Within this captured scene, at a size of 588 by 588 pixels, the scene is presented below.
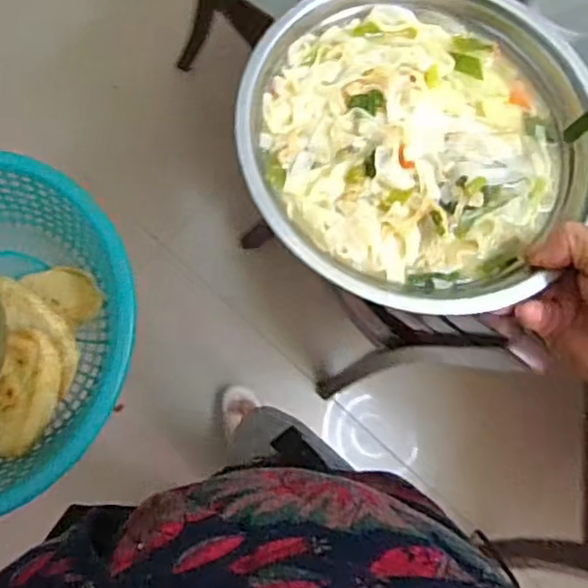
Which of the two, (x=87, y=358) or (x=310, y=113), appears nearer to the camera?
(x=310, y=113)

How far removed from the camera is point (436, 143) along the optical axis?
1.290 feet

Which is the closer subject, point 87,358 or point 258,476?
point 258,476

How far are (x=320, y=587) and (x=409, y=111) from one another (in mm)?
271

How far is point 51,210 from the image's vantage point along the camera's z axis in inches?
19.08

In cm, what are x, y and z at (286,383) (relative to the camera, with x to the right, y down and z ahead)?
(-3.6, 20.5, 153.1)

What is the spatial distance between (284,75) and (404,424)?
3.831 feet

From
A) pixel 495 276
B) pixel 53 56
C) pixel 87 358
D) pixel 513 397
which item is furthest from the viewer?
pixel 53 56

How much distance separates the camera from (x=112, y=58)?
1570mm

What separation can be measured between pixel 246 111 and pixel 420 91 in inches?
4.46

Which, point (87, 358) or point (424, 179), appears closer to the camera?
point (424, 179)

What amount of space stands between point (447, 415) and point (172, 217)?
2.534 feet

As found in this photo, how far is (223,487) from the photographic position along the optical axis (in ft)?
1.084

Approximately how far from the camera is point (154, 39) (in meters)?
1.562

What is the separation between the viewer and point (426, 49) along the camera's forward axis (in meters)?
0.400

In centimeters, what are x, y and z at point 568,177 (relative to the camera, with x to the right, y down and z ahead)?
(16.7, -7.8, 40.5)

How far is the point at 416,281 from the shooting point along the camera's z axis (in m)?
0.378

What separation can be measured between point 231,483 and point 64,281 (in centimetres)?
24.6

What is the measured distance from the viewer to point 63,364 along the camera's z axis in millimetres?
441

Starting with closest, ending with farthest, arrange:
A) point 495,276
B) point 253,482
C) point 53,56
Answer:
1. point 253,482
2. point 495,276
3. point 53,56

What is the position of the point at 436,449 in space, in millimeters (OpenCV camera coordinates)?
(283, 312, 1417)

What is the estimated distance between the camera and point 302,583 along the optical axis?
0.851 ft

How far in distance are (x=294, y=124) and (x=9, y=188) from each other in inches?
9.96
